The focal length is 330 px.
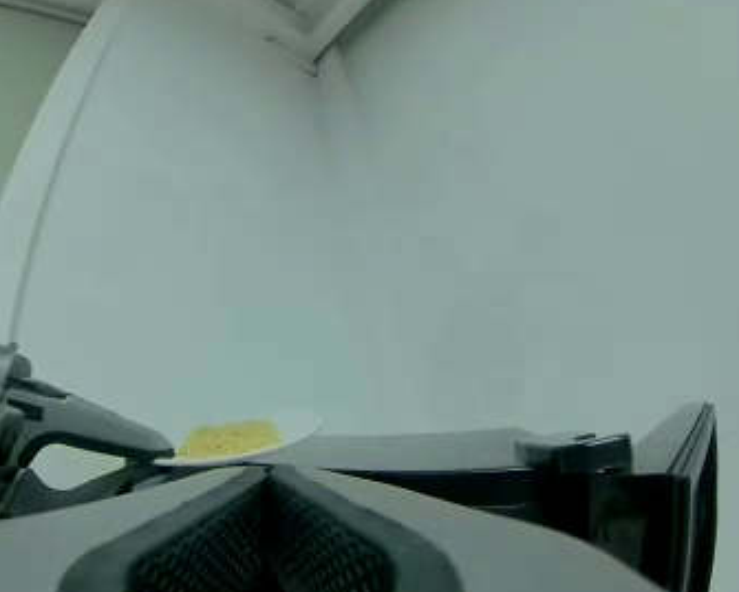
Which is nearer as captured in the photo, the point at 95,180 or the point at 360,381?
the point at 95,180

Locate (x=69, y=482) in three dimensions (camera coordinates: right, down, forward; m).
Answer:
(-0.548, 0.367, 0.415)

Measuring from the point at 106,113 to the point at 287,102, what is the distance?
755 millimetres

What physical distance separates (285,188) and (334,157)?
0.318 m

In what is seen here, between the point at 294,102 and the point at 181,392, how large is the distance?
123.4 cm

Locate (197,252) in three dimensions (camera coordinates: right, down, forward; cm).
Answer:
(-43.3, -11.4, 76.9)

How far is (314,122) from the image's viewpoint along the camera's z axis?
1332 mm

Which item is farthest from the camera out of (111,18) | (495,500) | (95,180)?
(111,18)

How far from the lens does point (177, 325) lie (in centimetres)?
67.8

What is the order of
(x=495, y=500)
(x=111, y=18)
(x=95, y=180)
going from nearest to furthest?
(x=495, y=500) < (x=95, y=180) < (x=111, y=18)

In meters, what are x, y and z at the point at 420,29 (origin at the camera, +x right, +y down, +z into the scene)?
(0.249, -1.021, 1.139)

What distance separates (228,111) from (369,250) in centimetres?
68.9

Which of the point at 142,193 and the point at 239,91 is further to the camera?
the point at 239,91

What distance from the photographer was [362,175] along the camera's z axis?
118.7 cm

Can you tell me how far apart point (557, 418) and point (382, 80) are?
1.284m

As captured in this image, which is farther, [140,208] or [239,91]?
[239,91]

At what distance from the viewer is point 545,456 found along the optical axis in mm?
170

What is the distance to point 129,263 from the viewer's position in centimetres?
62.9

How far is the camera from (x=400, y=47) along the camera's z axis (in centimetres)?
119.8

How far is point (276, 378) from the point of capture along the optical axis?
83.3 centimetres

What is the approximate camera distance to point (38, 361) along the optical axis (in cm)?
43.5

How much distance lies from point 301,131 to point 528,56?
0.838 m

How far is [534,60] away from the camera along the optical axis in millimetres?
837
